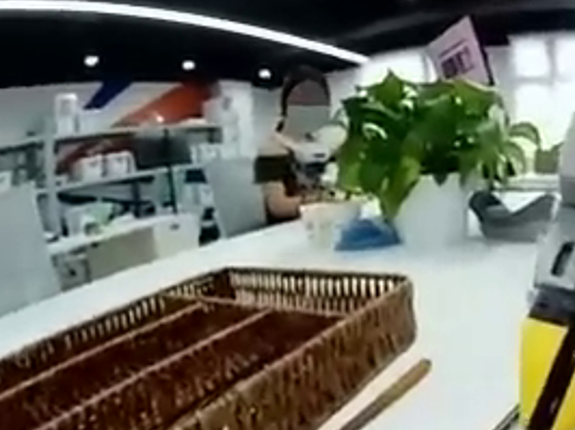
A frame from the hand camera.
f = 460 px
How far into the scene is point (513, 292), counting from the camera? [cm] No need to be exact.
44 centimeters
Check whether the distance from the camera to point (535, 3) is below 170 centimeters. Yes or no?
no
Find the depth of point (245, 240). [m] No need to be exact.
1.19 meters
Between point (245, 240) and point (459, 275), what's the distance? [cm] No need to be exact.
72 centimeters
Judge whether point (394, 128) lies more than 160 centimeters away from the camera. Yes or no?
no
